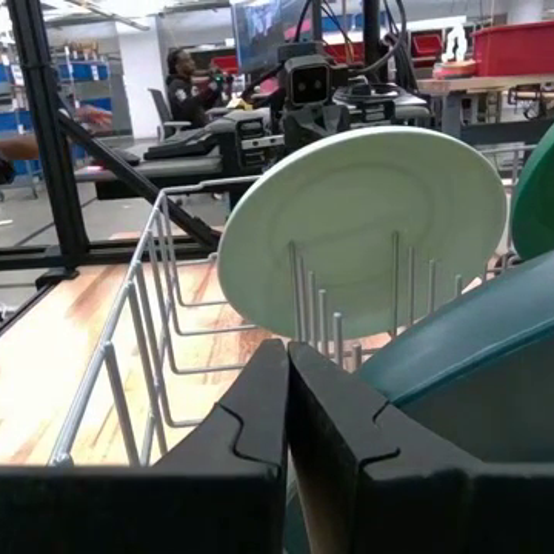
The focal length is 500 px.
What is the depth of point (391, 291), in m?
0.416
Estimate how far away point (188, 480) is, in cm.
3.5
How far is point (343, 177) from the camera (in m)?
0.336
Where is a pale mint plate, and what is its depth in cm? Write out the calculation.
Pixel: (377, 182)
Edges: (222, 288), (497, 177)
Apparent size = √((497 − 222)² + (288 − 177)²) = 297 px
True size ≈ 20.8 cm
Depth = focal length × true size ÷ apparent size = 500 × 20.8 ÷ 297 = 35.0 cm
